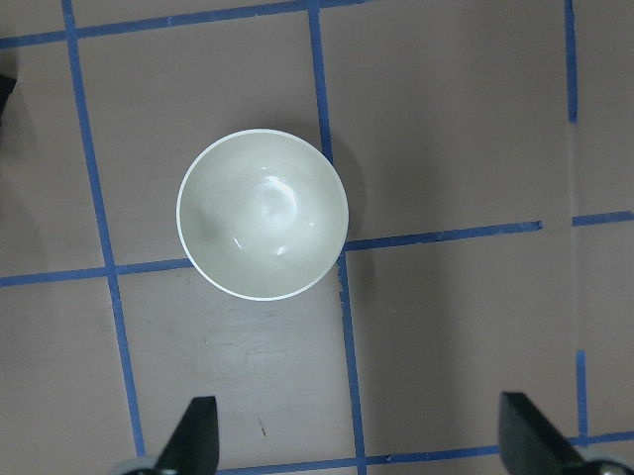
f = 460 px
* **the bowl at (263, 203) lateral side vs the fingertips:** left
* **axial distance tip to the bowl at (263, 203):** 320 mm
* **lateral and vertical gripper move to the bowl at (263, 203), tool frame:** left: 73 mm / up: 59 mm
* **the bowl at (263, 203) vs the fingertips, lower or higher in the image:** higher
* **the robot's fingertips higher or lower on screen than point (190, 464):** higher
